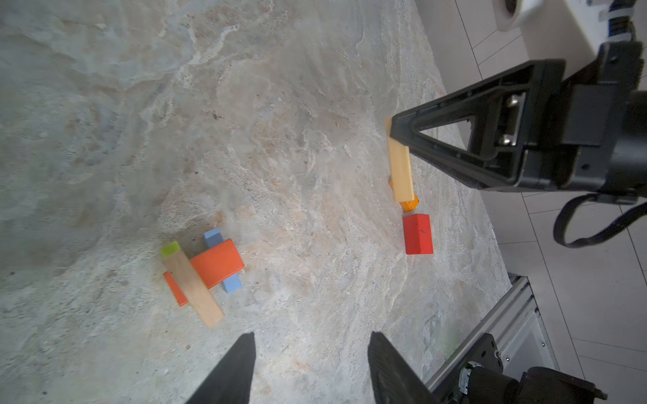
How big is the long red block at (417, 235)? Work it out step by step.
Physical span ~ 5.9 cm
Edges: (416, 214), (419, 253)
Span in the image = sqrt((419 - 416)**2 + (253 - 214)**2) = 39 px
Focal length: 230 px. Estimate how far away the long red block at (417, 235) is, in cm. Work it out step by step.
Distance from the camera = focal length * physical span / span in the image = 230 * 5.9 / 39 = 34.8 cm
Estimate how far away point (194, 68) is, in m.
0.27
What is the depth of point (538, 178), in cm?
12.8
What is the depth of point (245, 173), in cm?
27.8
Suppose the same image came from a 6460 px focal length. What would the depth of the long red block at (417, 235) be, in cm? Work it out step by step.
Distance from the camera = focal length * physical span / span in the image = 6460 * 5.9 / 39 = 977.3 cm
